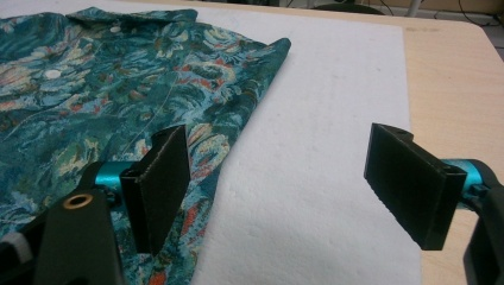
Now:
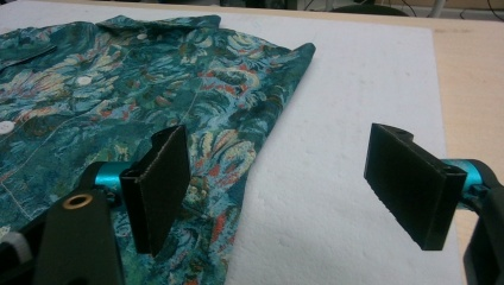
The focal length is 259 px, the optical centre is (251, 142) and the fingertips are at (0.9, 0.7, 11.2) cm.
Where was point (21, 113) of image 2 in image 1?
out of view
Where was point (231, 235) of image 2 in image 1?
[201, 228]
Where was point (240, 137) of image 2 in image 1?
[214, 130]
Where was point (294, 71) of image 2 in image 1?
[269, 65]
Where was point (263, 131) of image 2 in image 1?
[237, 124]
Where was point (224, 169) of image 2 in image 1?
[196, 162]
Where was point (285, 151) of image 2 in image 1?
[259, 144]
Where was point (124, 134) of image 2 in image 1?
[94, 129]
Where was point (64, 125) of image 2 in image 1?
[30, 119]
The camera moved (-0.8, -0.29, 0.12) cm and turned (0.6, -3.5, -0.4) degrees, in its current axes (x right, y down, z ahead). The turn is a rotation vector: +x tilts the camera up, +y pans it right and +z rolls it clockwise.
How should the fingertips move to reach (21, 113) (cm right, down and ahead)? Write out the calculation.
Match in image 1: out of view, so can't triangulate
Estimated depth: about 23.0 cm
Right of the camera: about -20.6 cm
Down from the camera: about -2.6 cm
From the fingertips = (right, down, depth) - fingertips = (-20.6, -2.6, 23.0) - (0.9, 0.7, 11.2) = (-21.5, -3.3, 11.8) cm
Between the fingers? no
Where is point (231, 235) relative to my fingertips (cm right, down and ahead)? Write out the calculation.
Match in image 1: (201, 228)
Lens distortion: small
Without the rotation = (201, 228) rotated by (-0.6, 3.5, 0.4) degrees = (216, 230)
Disparity in x = 216 - 231 = -15 px
Pixels from centre = 216 - 251 = -35 px
Depth = (focal length * move right - pixels from centre * move ahead) / disparity = (259 * (-0.8) - (-35) * 0.12) / (-15) = (-207.2 - (-4.2)) / (-15) = -203 / (-15) = 13.5 cm
Right of the camera = (x - centre x) * depth / focal length = (231 - 251) * 13.5 / 259 = -1.0 cm
Down from the camera = (y - centre y) * depth / focal length = (235 - 142) * 13.5 / 259 = 4.8 cm
From the fingertips = (right, down, depth) - fingertips = (-1.0, 4.8, 13.5) - (0.9, 0.7, 11.2) = (-1.9, 4.1, 2.3) cm
Between the fingers? no
